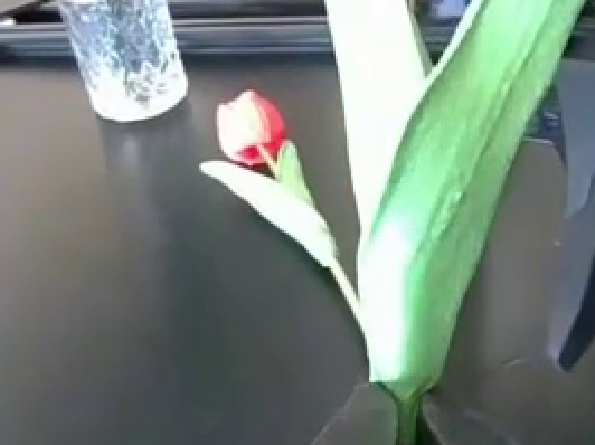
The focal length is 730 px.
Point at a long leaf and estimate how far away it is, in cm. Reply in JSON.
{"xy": [421, 238], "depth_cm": 10.0}
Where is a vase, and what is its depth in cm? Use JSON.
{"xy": [115, 10], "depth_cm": 41.8}
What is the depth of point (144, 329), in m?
0.333
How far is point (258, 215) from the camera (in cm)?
38.6
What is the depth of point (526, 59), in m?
0.103
